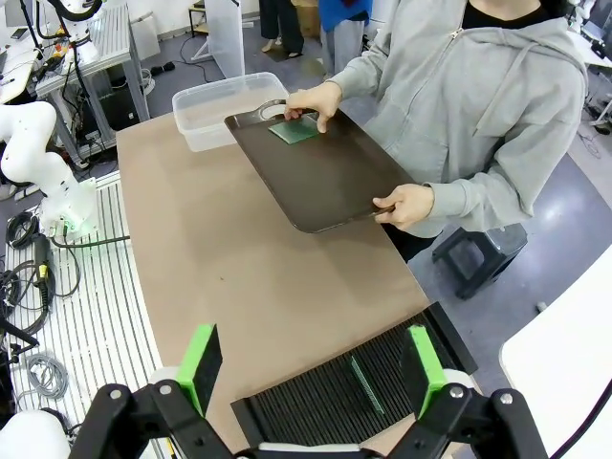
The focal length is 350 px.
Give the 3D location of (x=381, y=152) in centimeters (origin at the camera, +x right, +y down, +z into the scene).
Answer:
(16.5, -19.3, 72.6)

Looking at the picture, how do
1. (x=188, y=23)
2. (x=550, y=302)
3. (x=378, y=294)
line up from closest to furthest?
(x=378, y=294) → (x=550, y=302) → (x=188, y=23)

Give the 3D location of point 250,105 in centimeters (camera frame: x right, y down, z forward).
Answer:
(-18.3, -44.2, 105.6)

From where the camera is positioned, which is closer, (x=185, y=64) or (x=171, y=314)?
(x=171, y=314)

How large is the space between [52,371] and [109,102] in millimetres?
1912

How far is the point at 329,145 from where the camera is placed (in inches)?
28.91

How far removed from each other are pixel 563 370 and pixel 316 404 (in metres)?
0.65

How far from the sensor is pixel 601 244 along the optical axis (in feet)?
6.32

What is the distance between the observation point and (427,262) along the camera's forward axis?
5.878ft

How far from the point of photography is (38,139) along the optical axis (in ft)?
2.16

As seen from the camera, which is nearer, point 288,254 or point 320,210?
point 320,210

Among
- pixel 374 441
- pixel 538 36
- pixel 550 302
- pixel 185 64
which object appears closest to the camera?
pixel 538 36

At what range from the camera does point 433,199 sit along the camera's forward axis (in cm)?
59.3

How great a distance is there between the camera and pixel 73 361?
73.2 cm

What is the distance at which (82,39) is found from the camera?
4.268 ft

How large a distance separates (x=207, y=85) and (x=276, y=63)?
1926 mm

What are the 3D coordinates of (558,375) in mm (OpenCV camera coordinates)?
(647, 345, 656)

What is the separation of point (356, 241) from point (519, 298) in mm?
1464

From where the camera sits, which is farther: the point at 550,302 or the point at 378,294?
the point at 550,302

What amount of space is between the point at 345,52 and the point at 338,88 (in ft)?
5.61

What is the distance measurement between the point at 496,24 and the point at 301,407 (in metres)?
0.79

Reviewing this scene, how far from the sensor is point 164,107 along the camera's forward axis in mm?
2263

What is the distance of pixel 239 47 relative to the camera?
1.80 meters
